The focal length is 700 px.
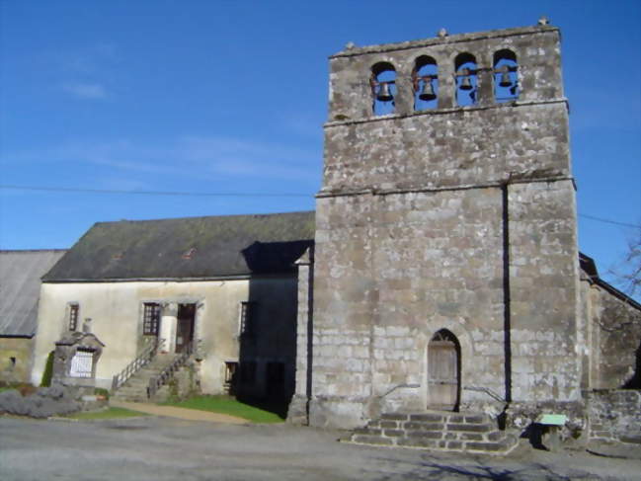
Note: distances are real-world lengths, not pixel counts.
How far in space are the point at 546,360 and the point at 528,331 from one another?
79cm

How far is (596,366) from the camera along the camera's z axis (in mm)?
19385

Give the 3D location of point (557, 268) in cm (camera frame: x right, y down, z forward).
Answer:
(579, 68, 1718)

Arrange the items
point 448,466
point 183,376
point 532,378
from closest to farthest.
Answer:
point 448,466 < point 532,378 < point 183,376

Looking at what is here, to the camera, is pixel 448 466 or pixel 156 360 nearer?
pixel 448 466

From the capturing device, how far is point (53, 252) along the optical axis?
3620cm

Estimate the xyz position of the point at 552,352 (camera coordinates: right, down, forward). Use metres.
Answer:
(5.58, 2.68, 16.90)

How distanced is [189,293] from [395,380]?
1376 centimetres

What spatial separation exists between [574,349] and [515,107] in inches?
251

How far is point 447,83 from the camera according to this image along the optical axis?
759 inches

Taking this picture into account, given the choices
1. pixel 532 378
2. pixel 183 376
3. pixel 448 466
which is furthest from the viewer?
pixel 183 376

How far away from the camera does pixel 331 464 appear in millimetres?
13008

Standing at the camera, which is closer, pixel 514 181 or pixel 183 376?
pixel 514 181

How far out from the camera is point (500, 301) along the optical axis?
697 inches

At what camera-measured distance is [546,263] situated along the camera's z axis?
17309 millimetres

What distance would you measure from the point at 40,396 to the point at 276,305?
33.2ft

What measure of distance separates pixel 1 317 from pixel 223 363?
12.4m

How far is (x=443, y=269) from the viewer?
60.3 feet

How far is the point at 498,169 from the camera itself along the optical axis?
18325mm

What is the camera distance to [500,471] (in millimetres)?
13099

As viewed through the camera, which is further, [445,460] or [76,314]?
[76,314]

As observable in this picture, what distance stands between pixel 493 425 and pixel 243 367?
13582 mm

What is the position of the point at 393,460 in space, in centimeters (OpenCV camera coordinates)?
(144, 434, 1385)
